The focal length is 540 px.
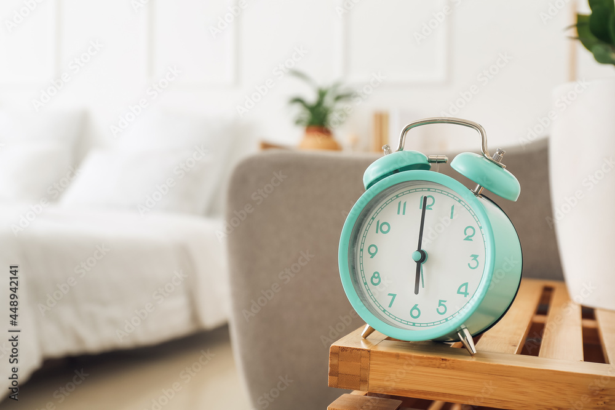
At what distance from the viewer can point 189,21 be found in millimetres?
3227

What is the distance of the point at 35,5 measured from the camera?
3584 mm

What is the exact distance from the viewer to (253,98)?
10.2 ft

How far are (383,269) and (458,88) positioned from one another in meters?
2.36

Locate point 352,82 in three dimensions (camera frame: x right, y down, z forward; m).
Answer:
(0.24, -0.66, 2.92)

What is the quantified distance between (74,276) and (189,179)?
989mm

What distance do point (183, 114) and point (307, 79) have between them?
795 mm

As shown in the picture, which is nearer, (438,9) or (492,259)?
(492,259)

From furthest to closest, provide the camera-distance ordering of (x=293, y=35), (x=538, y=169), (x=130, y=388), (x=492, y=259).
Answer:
(x=293, y=35)
(x=130, y=388)
(x=538, y=169)
(x=492, y=259)

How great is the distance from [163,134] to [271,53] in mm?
761

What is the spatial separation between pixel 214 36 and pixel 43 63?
1.26 meters

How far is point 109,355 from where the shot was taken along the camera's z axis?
2301 millimetres

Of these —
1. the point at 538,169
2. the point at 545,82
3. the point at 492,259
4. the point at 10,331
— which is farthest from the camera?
the point at 545,82

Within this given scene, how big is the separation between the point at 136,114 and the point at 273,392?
250 cm

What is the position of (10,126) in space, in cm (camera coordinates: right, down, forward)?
(-180, -47, 326)

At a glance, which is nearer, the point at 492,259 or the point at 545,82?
the point at 492,259

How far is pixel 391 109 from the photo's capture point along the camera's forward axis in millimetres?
2838

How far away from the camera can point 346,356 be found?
52 cm

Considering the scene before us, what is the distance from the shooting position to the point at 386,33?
284 cm

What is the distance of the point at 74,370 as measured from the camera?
2084 mm

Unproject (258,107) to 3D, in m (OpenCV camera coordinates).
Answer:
(-0.28, -0.56, 3.09)

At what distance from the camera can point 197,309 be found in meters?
2.22

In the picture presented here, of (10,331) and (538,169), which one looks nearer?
(538,169)
